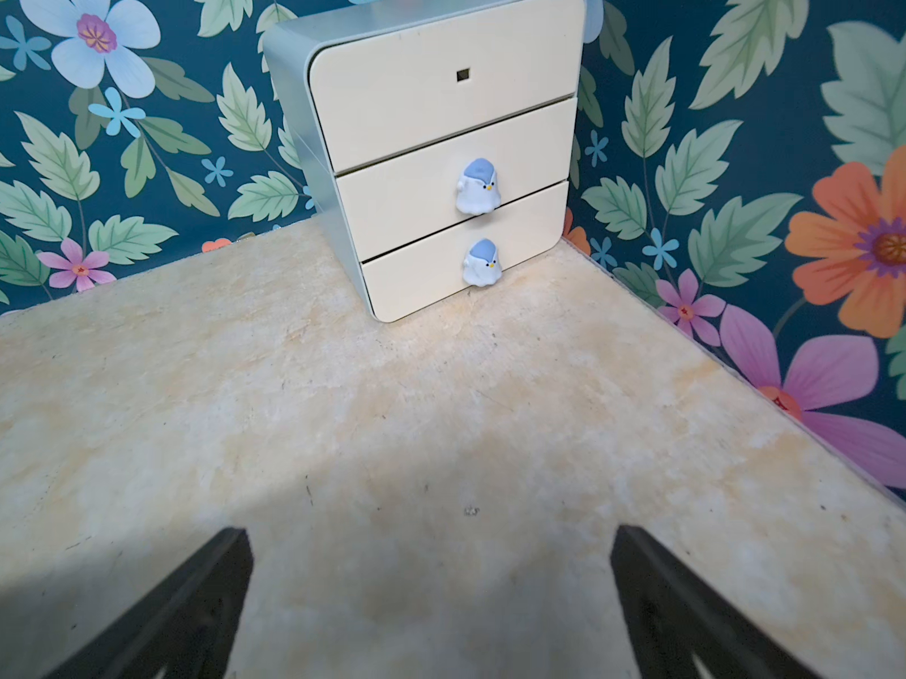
| pale grey-blue drawer box position in the image | (448, 154) |
